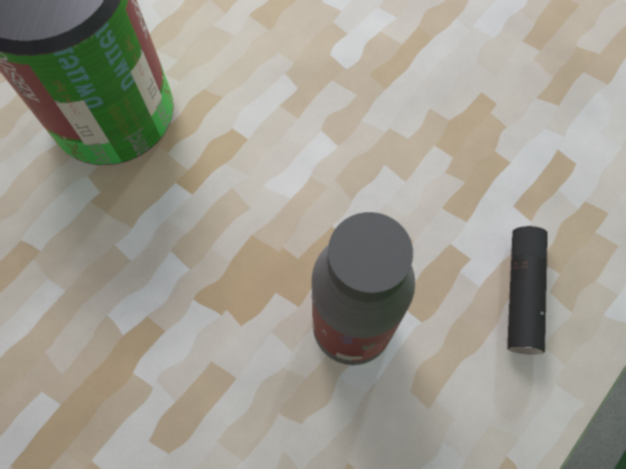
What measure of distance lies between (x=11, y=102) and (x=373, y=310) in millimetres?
275

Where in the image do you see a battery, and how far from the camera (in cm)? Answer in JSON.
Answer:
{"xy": [527, 290], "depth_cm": 31.7}

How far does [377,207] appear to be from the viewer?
0.353 meters

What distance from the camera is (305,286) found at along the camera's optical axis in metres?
0.337

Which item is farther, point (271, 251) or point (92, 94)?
point (271, 251)

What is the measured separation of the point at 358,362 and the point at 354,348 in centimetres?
3.8

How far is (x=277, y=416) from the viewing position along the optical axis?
0.313 m

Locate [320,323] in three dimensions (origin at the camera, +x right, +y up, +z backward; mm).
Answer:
(3, -39, -272)

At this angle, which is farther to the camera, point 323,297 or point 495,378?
point 495,378

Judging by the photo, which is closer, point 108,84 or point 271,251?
point 108,84

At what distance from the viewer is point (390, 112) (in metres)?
0.375

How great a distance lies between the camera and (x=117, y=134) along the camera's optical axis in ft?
1.094

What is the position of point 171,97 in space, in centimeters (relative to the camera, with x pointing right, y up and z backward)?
(-8.4, 8.1, -36.9)

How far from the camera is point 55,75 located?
279mm

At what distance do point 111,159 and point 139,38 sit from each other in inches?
3.14

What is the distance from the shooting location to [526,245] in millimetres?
326

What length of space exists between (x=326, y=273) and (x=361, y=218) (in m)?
0.027

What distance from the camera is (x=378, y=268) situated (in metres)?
0.217
